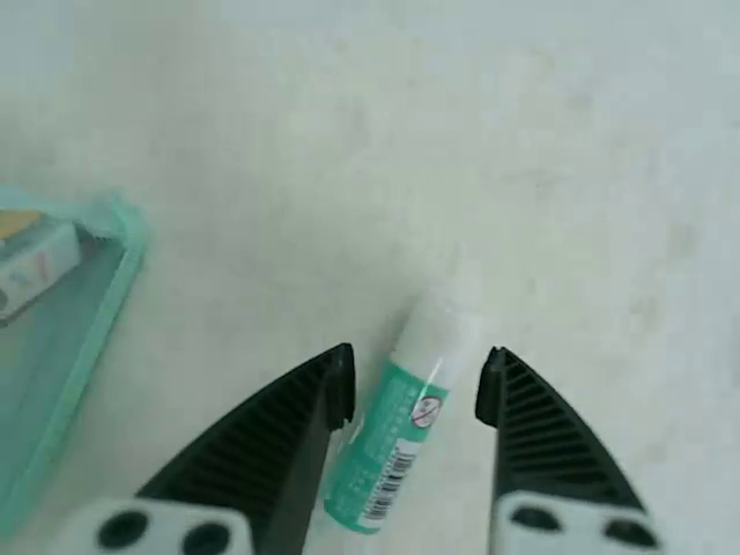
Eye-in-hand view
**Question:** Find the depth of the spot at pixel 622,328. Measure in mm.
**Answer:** 161 mm or so.

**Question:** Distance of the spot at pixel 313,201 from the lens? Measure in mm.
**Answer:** That's 170 mm.

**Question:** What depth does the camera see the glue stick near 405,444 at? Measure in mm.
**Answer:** That's 158 mm.

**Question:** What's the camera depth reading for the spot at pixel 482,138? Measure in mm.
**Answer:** Close to 163 mm.

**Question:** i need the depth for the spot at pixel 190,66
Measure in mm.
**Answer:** Approximately 173 mm.

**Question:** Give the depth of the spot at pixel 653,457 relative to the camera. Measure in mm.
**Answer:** 161 mm.

